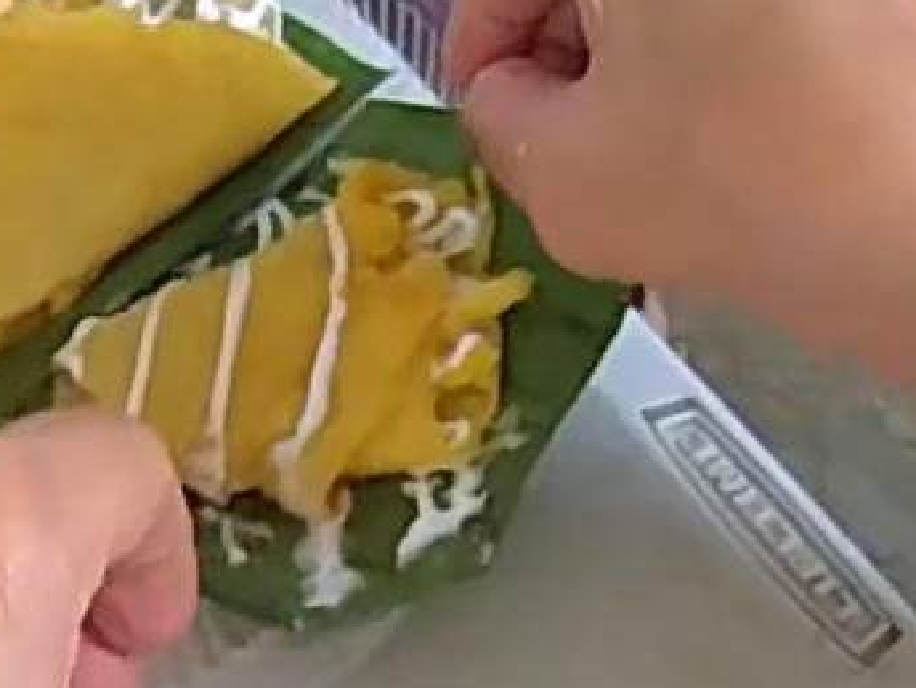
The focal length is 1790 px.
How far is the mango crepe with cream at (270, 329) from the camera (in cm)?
32.4
